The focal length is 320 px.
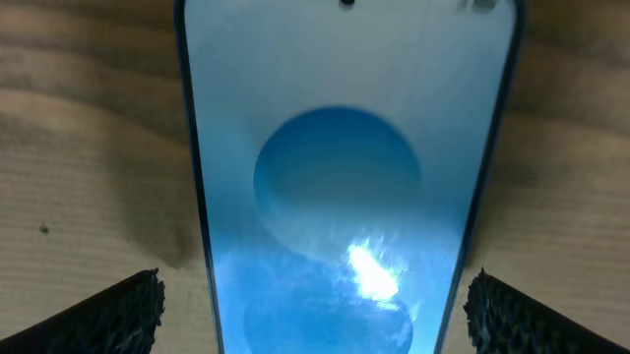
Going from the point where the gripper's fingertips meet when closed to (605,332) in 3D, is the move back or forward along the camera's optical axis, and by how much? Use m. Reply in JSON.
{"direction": "forward", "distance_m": 0.018}

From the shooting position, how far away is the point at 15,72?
83mm

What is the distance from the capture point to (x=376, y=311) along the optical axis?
0.330 ft

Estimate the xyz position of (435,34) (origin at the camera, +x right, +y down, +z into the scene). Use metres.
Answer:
(0.026, -0.032, 0.071)

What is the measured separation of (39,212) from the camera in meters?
0.099

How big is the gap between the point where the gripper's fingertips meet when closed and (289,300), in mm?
10

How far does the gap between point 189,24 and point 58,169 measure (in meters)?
0.062

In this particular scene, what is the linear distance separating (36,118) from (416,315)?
0.412 ft

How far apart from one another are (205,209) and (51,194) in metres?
0.050

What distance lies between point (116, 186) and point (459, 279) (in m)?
0.111

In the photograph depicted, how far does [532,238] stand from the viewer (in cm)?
9.9

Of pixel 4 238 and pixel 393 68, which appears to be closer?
pixel 393 68

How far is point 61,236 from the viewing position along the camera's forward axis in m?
0.102

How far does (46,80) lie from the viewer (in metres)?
0.083

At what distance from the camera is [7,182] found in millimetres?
95

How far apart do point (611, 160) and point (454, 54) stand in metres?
0.058

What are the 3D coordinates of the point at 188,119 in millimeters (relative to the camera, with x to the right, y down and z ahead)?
(-35, -16, 86)

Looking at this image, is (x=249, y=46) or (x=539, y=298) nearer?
(x=249, y=46)

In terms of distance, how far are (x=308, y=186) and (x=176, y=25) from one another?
0.167ft

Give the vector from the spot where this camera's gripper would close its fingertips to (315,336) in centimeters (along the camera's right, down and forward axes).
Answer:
(0.0, 1.9, 1.0)

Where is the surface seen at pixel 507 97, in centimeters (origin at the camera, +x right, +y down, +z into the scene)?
(4.9, -2.1, 8.2)

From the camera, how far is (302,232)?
0.090 meters

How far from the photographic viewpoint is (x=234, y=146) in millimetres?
81

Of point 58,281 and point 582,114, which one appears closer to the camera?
point 582,114

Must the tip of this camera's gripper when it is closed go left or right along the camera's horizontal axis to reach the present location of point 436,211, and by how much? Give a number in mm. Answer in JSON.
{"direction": "right", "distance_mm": 34}
